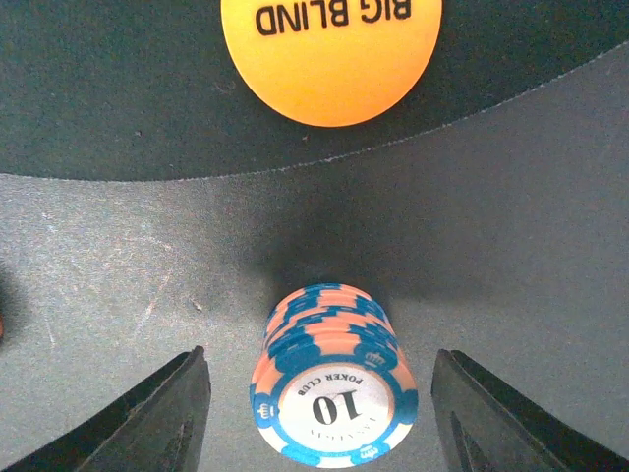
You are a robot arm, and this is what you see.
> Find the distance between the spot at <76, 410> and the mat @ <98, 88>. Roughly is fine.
About 104 millimeters.
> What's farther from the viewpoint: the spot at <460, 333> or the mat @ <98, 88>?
The spot at <460, 333>.
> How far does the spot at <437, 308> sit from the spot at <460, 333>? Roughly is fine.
About 13 millimeters.
